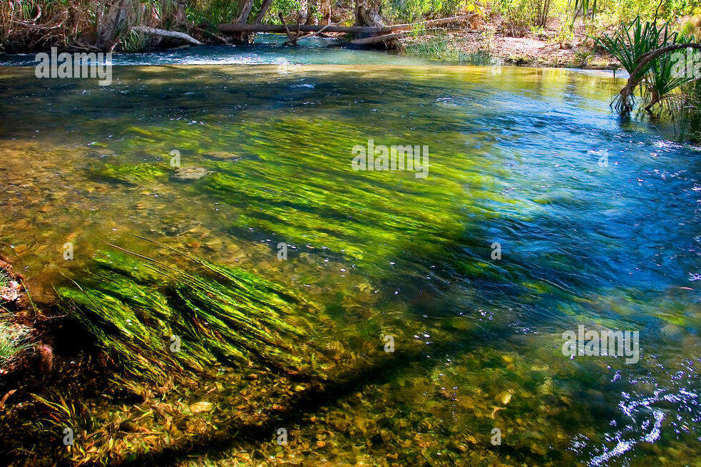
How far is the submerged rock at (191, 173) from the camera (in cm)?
501.2
